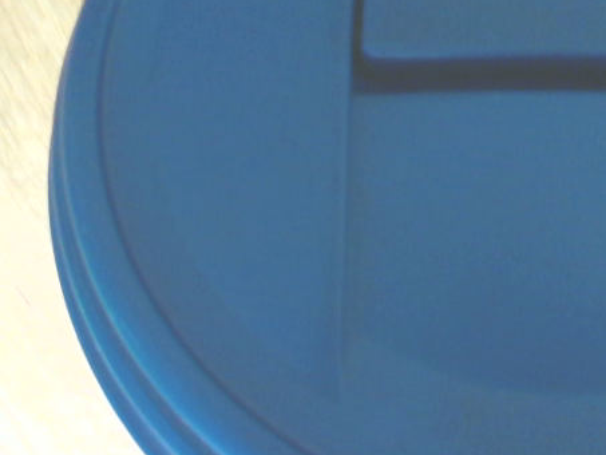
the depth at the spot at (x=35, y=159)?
13 inches

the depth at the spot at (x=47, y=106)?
12 inches

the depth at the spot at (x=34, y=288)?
14 inches

